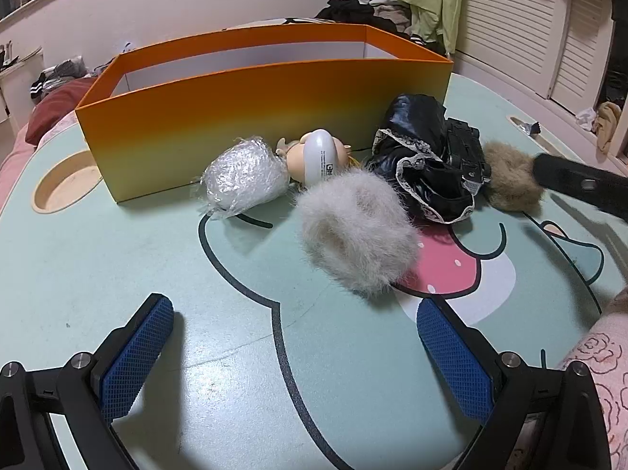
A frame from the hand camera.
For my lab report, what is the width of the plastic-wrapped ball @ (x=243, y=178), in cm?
4.1

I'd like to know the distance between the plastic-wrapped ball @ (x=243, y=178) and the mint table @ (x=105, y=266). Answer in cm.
8.6

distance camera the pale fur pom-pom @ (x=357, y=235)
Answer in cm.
10.1

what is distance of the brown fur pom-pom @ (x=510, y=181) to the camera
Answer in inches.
5.6

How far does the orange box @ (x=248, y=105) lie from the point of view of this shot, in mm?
140

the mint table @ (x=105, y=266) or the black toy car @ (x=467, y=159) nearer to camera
mint table

